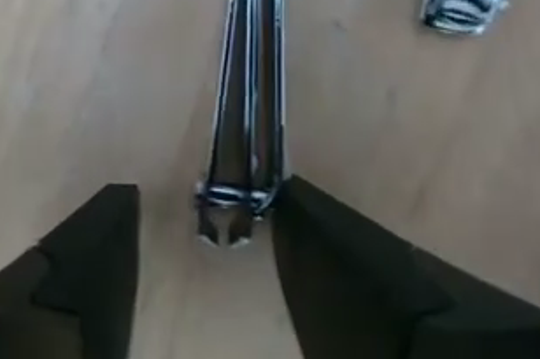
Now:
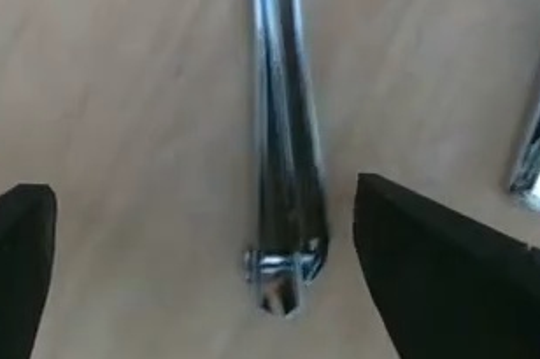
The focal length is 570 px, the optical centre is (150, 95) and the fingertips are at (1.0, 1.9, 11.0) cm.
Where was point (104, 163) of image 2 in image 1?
[0, 63]
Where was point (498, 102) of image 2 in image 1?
out of view
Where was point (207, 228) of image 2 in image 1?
[115, 119]
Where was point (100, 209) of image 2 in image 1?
[4, 110]
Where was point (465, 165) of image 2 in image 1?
out of view
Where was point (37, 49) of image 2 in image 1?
out of view
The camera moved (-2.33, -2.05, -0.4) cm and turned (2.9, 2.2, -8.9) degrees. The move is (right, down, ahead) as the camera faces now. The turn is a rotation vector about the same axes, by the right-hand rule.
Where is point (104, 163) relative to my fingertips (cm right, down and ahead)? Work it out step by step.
In image 1: (0, 63)
Lens distortion: small
With the camera's turn undone = (0, 63) rotated by (-2.9, -2.2, 8.9) degrees = (-19, 67)
Disparity in x = -19 - 104 = -123 px
Pixels from centre = -19 - 150 = -169 px
Depth = (focal length * move right - pixels from centre * move ahead) / disparity = (570 * (-2.33) - (-169) * (-0.4)) / (-123) = (-1328.1 - 67.6) / (-123) = -1395.7 / (-123) = 11.3 cm
Right of the camera = (x - centre x) * depth / focal length = (104 - 150) * 11.3 / 570 = -0.9 cm
Down from the camera = (y - centre y) * depth / focal length = (163 - 95) * 11.3 / 570 = 1.3 cm
Offset = (right, down, depth) - fingertips = (-0.9, 1.3, 11.3) - (1.0, 1.9, 11.0) = (-1.9, -0.6, 0.3) cm
Is that point where the fingertips would close? maybe
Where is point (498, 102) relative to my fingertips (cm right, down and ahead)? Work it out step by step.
In image 1: out of view, so can't triangulate
Depth by eye ~ 11.5 cm
Right of the camera = (x - centre x) * depth / focal length = (498 - 150) * 11.5 / 570 = 7.0 cm
Down from the camera = (y - centre y) * depth / focal length = (102 - 95) * 11.5 / 570 = 0.1 cm
Offset = (right, down, depth) - fingertips = (7.0, 0.1, 11.5) - (1.0, 1.9, 11.0) = (6.0, -1.8, 0.5) cm
Is that point where the fingertips would close? no
